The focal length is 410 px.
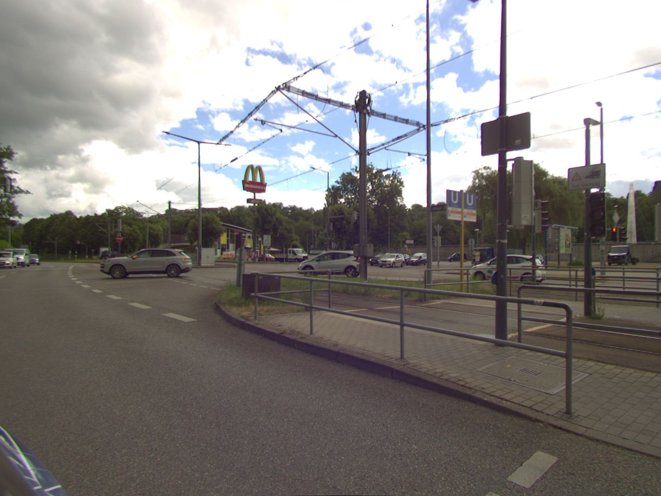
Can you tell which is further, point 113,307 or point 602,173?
point 113,307

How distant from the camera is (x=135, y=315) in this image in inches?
406

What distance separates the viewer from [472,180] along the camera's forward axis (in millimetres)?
58949

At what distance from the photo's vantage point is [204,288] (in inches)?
681

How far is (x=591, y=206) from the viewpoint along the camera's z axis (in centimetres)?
5291

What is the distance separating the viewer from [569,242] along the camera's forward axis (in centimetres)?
4291

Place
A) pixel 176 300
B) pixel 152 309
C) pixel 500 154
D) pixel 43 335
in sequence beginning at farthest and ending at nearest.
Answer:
1. pixel 176 300
2. pixel 152 309
3. pixel 43 335
4. pixel 500 154

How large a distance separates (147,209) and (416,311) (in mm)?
44865

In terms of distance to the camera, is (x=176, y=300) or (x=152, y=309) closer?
(x=152, y=309)

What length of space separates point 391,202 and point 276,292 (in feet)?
195

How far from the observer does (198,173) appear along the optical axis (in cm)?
3770

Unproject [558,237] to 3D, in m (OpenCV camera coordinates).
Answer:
(23.11, -0.99, 40.85)

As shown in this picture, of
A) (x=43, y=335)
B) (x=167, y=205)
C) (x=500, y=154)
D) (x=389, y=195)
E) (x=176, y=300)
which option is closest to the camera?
(x=500, y=154)

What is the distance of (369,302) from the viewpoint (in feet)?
38.0

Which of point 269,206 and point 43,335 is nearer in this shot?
point 43,335

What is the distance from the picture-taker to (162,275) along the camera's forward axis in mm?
24439

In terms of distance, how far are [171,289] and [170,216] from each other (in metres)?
35.0

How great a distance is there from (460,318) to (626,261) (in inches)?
1927

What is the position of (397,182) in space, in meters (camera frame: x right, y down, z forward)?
(12.28, -11.74, 74.99)

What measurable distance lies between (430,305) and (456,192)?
3980 mm

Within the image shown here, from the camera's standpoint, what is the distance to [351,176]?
7375 cm

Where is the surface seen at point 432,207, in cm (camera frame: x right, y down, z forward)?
(348, -135, 1390)

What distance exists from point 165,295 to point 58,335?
7.05m
